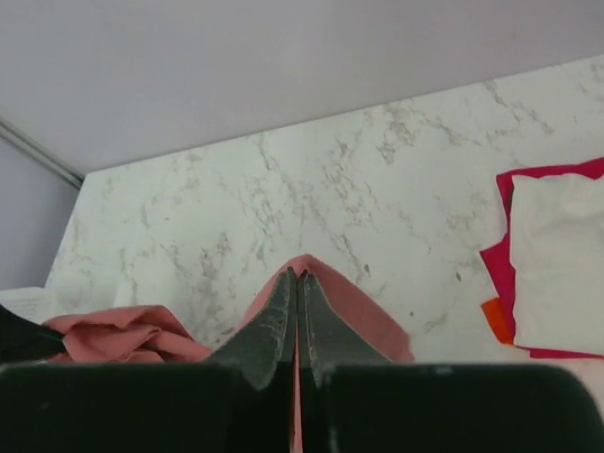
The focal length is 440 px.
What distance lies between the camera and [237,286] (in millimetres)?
725

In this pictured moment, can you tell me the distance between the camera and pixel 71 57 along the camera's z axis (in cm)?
74.4

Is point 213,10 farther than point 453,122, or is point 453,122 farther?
point 453,122

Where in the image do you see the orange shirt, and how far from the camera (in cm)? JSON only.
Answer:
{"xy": [493, 319], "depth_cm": 54.3}

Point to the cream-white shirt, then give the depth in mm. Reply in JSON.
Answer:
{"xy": [592, 259], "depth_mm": 430}

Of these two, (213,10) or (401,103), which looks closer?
(213,10)

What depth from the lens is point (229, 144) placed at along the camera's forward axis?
0.90m

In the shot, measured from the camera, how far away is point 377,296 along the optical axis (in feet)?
2.04

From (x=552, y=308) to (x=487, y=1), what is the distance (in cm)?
42.7

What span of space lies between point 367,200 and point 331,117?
0.21m

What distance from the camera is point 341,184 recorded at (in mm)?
740

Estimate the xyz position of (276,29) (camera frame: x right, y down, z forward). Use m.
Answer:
(-0.039, -0.302, 0.667)

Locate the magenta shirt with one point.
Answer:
(504, 257)

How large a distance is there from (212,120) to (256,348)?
32.59 inches

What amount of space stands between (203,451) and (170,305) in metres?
0.77

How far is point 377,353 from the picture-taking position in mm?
82

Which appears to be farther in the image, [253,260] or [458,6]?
[253,260]

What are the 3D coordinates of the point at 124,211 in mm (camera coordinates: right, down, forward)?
(-379, -32, 934)

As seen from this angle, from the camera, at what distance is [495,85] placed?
2.333ft

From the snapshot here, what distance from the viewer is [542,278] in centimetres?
45.7
